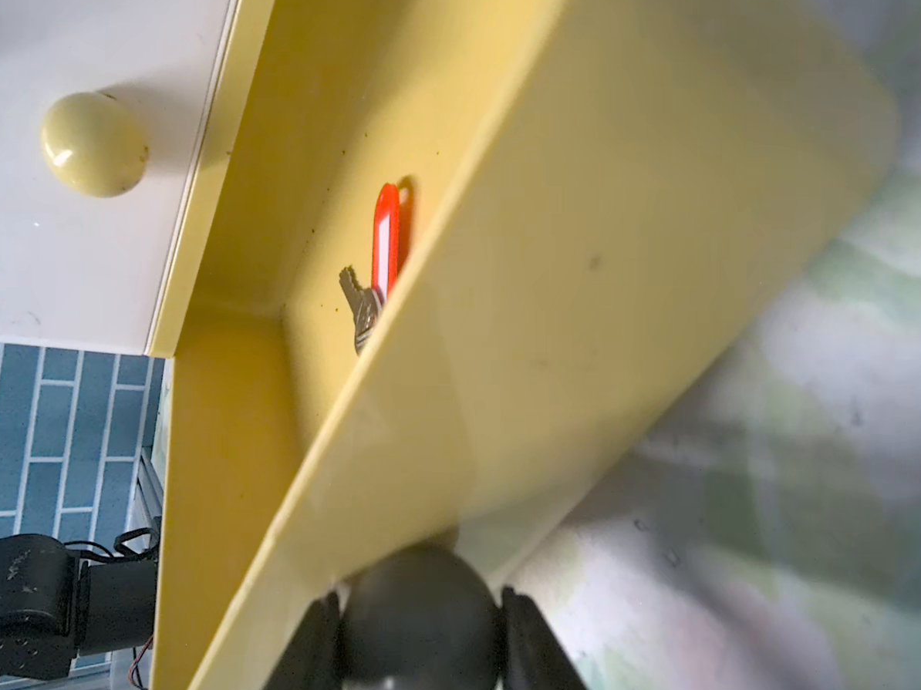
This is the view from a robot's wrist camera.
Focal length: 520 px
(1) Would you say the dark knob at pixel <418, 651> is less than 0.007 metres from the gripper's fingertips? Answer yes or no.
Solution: No.
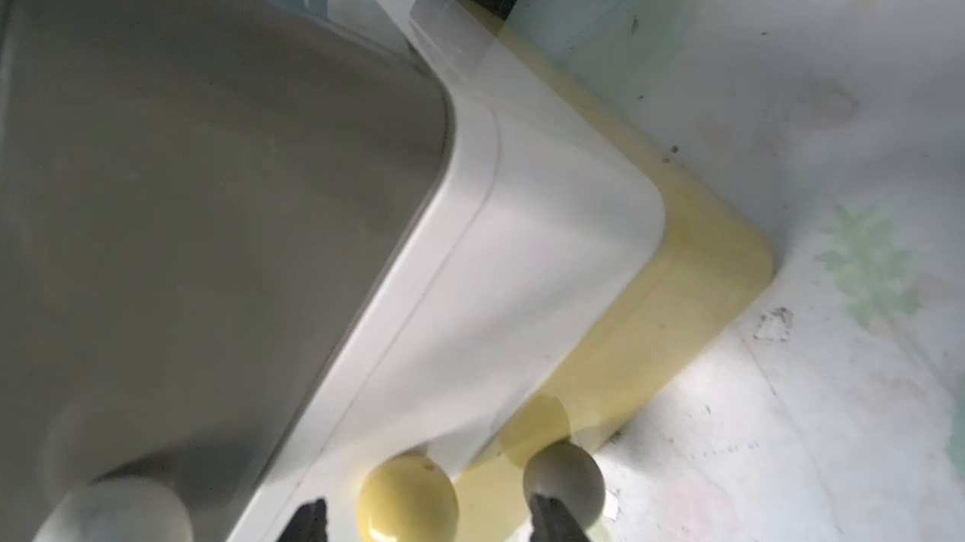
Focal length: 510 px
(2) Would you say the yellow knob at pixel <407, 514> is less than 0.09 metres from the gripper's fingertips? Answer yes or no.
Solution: Yes.
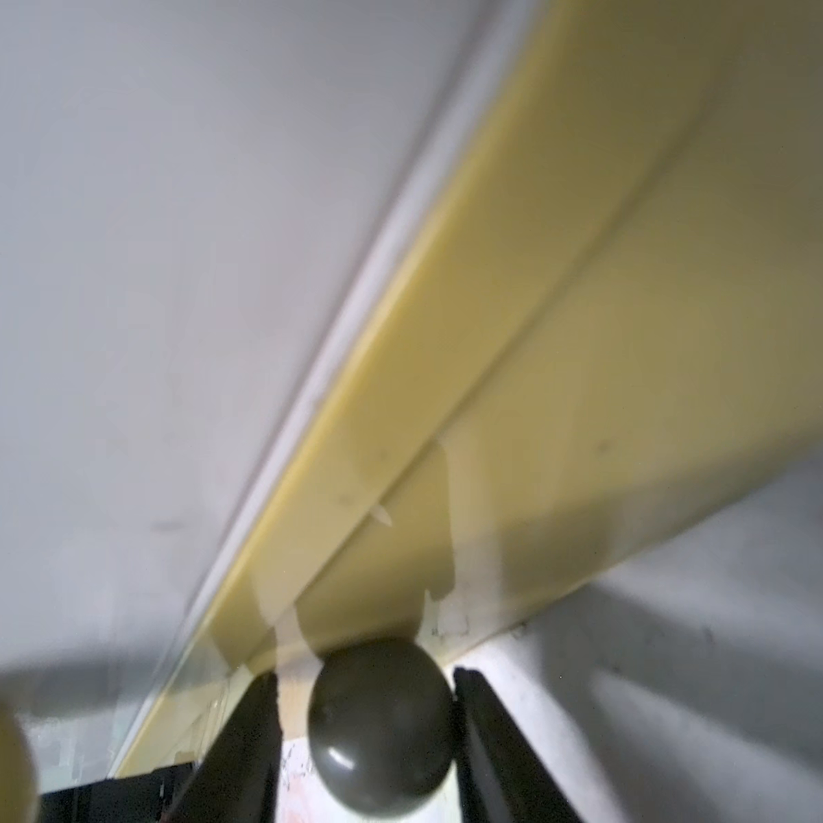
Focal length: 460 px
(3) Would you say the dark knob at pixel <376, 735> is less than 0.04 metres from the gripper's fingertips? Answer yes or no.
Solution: Yes.
